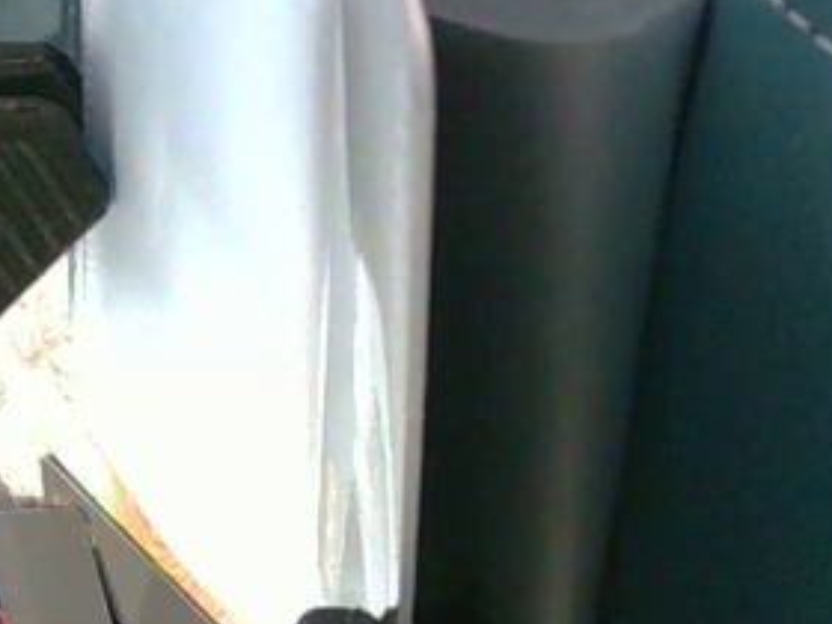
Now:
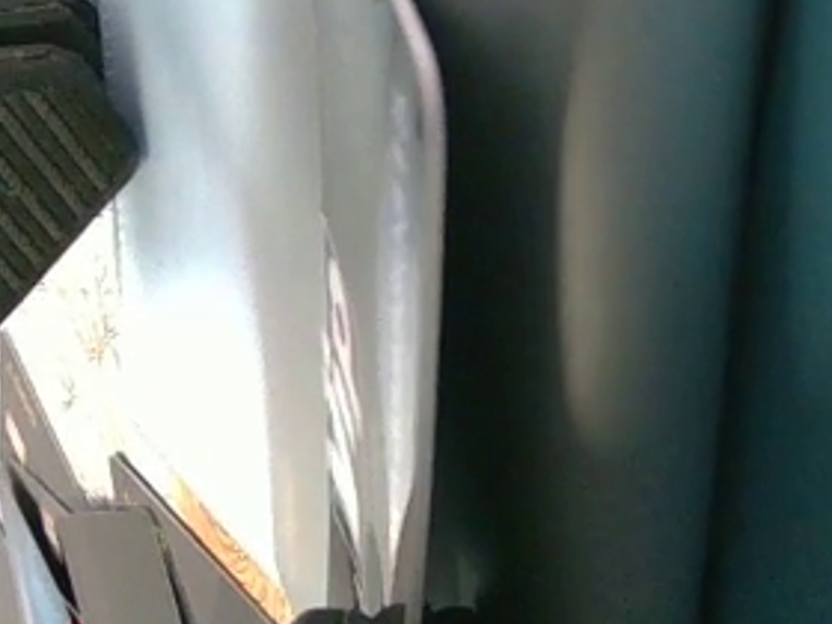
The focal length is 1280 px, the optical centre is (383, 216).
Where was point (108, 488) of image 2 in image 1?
[36, 488]
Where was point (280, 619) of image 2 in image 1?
[220, 611]
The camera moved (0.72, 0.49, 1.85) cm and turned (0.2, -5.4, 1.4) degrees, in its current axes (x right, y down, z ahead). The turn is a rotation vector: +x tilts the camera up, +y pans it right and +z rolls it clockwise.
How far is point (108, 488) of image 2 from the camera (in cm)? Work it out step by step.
Match in image 1: (36, 488)
Lens distortion: small
Without the rotation = (36, 488) rotated by (-0.2, 5.4, -1.4) degrees = (169, 494)
Disparity in x = 169 - 108 = 61 px
Pixels from centre = 169 - 383 = -214 px
Depth = (focal length * move right - pixels from centre * move ahead) / disparity = (1280 * 0.72 - (-214) * 1.85) / 61 = (921.6 - (-395.9)) / 61 = 1317.5 / 61 = 21.6 cm
